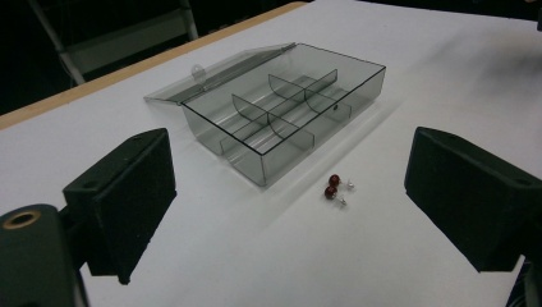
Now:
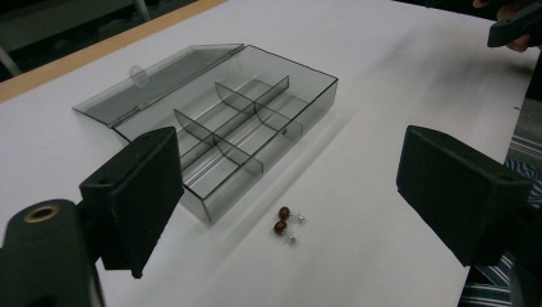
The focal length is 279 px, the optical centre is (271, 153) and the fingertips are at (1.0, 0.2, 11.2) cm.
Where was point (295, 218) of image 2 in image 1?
[345, 186]
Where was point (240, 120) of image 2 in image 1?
[292, 106]
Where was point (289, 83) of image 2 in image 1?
[337, 76]
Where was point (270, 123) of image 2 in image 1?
[319, 109]
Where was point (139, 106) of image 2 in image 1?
[204, 88]
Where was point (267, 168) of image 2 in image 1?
[317, 144]
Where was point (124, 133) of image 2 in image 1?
[193, 108]
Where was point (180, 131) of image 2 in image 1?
[235, 115]
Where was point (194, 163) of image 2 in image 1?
[247, 140]
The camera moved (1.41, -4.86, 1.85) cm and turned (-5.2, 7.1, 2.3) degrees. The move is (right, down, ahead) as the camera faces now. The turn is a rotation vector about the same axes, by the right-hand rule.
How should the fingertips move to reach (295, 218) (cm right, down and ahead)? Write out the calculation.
Same point in image 1: (345, 186)
Lens distortion: small
Corrected for the turn = (345, 186) rotated by (5.2, -7.1, -2.3) degrees = (309, 158)
Shift in y = 158 - 218 = -60 px
Pixels from centre = 158 - 153 = 5 px
Depth = (focal length · move down - pixels from centre · move ahead) / shift = (279 · (-4.86) - 5 · 1.85) / (-60) = (-1355.94 - 9.25) / (-60) = -1365.19 / (-60) = 22.8 cm
Right of the camera = (x - centre x) · depth / focal length = (295 - 271) · 22.8 / 279 = 2.0 cm
Down from the camera = (y - centre y) · depth / focal length = (218 - 153) · 22.8 / 279 = 5.3 cm
From the fingertips = (right, down, depth) - fingertips = (2.0, 5.3, 22.8) - (1.0, 0.2, 11.2) = (1.0, 5.1, 11.6) cm
Would the fingertips close on that exact spot? no
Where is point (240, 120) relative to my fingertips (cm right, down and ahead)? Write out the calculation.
Same point in image 1: (292, 106)
Lens distortion: small
Corrected for the turn = (292, 106) rotated by (5.2, -7.1, -2.3) degrees = (255, 79)
Shift in y = 79 - 120 = -41 px
Pixels from centre = 79 - 153 = -74 px
Depth = (focal length · move down - pixels from centre · move ahead) / shift = (279 · (-4.86) - (-74) · 1.85) / (-41) = (-1355.94 - (-136.9)) / (-41) = -1219.04 / (-41) = 29.7 cm
Right of the camera = (x - centre x) · depth / focal length = (240 - 271) · 29.7 / 279 = -3.3 cm
Down from the camera = (y - centre y) · depth / focal length = (120 - 153) · 29.7 / 279 = -3.5 cm
From the fingertips = (right, down, depth) - fingertips = (-3.3, -3.5, 29.7) - (1.0, 0.2, 11.2) = (-4.3, -3.7, 18.5) cm
Would the fingertips close on that exact spot? no
